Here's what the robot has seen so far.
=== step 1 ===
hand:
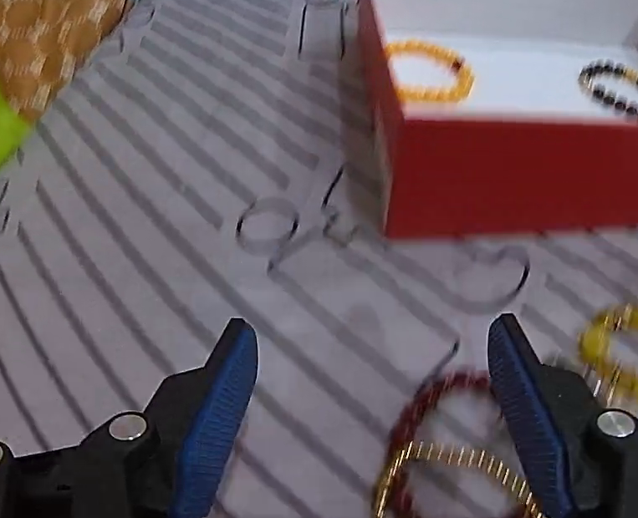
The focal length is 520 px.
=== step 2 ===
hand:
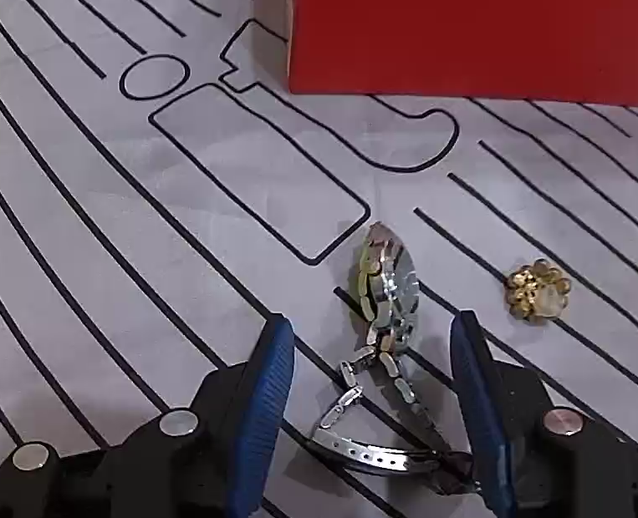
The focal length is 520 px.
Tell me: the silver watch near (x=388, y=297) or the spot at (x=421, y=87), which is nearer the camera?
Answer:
The silver watch near (x=388, y=297).
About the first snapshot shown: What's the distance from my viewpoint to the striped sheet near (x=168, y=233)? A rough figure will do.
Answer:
214 millimetres.
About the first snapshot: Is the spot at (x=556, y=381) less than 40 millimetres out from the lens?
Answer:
No.
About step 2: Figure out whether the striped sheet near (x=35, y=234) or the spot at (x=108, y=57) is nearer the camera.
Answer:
The striped sheet near (x=35, y=234).
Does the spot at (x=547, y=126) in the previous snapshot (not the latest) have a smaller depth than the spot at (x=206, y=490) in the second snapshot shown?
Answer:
No.
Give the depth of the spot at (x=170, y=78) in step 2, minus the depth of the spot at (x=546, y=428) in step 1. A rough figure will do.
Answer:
93 millimetres.
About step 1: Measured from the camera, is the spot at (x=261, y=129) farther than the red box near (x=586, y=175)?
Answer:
Yes.
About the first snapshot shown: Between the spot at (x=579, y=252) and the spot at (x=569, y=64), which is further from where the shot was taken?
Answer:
The spot at (x=569, y=64).
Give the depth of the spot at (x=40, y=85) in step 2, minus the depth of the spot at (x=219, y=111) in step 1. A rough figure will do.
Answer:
-98 millimetres.
